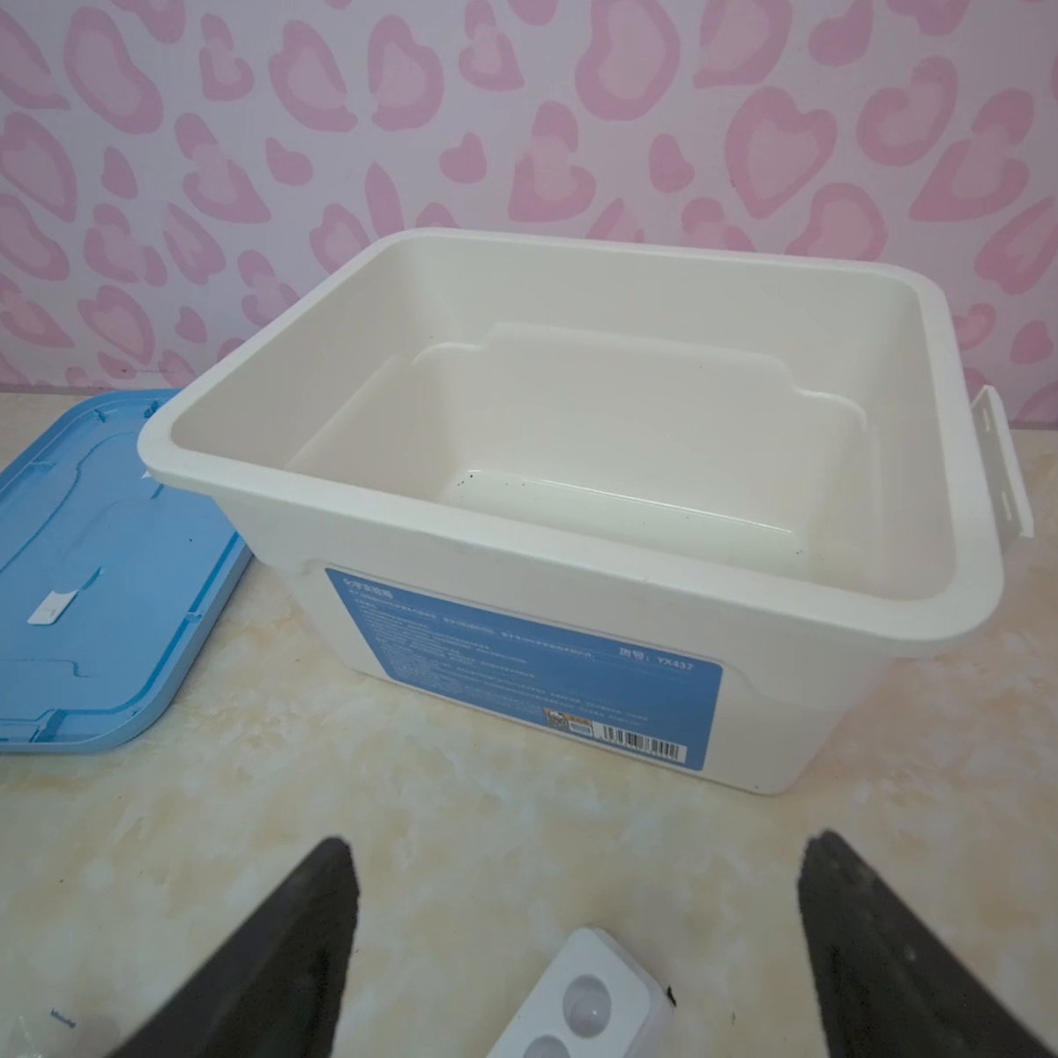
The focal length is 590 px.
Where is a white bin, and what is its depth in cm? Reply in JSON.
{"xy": [615, 490], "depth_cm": 45.1}
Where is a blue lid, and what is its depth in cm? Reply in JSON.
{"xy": [27, 641], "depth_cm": 39.0}
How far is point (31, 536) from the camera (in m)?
0.456
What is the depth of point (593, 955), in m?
0.222
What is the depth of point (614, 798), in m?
0.309
